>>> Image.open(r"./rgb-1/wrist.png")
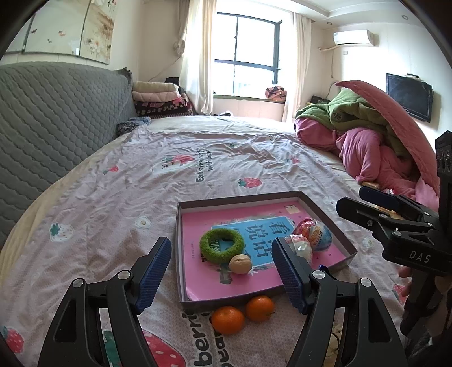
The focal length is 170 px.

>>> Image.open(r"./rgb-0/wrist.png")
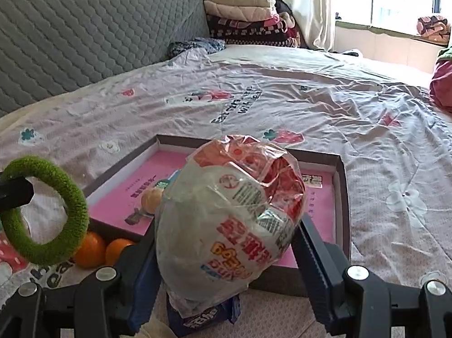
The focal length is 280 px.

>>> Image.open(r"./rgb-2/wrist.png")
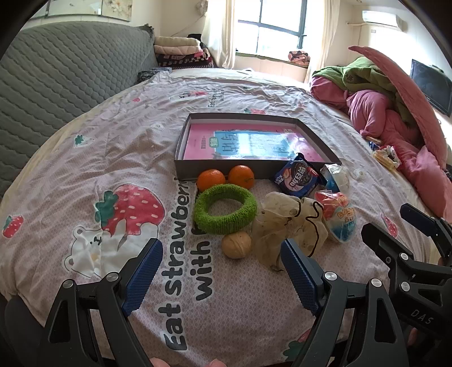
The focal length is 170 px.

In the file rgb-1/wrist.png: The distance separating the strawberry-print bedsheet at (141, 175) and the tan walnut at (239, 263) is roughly 408 millimetres.
